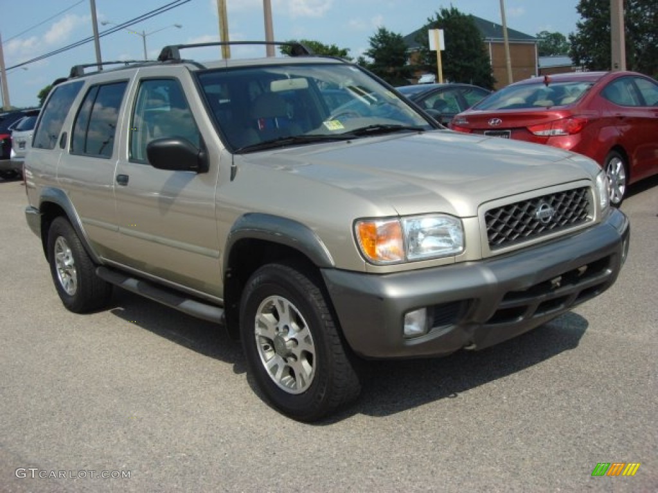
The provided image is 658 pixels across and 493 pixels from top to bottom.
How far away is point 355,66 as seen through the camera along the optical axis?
18.0ft

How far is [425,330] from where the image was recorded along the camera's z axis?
3.34 meters

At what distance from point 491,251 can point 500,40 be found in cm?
7686

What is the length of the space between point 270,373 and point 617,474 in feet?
5.74

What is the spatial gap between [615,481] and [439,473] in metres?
0.70

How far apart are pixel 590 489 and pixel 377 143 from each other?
2220 millimetres

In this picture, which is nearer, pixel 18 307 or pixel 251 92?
pixel 251 92

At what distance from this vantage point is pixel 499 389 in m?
3.98

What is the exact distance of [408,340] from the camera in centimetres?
333

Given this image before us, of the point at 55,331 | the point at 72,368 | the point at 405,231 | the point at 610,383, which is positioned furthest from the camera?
the point at 55,331

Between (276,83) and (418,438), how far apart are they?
2.38 meters

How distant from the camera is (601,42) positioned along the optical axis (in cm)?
6588

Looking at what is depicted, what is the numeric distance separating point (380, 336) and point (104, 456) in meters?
1.48

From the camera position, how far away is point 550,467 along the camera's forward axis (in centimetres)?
315

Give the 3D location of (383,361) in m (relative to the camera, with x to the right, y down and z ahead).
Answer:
(0.33, 0.70, 4.56)

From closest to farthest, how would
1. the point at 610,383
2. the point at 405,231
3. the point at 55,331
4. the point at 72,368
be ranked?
the point at 405,231 → the point at 610,383 → the point at 72,368 → the point at 55,331

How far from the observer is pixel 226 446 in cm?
362

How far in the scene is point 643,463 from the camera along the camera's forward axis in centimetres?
313

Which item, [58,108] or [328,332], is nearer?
[328,332]

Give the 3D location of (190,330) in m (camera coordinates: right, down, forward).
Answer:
(-1.03, 0.63, 5.56)

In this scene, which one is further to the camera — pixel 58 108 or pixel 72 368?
pixel 58 108

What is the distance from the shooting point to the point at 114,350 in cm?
523

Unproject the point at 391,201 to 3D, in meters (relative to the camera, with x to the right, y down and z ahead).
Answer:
(0.28, -0.20, 3.38)
